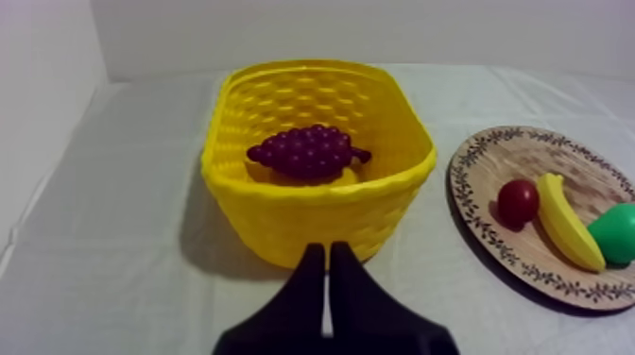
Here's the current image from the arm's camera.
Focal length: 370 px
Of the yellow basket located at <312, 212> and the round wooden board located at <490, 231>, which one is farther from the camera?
the round wooden board
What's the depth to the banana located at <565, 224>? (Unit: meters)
0.328 meters
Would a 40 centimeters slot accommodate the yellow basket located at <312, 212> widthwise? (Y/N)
Y
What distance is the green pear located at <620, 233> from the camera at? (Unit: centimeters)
29.3 centimeters
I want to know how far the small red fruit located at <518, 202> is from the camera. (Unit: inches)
13.7 inches
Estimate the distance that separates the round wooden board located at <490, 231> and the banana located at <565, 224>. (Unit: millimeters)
89 millimeters
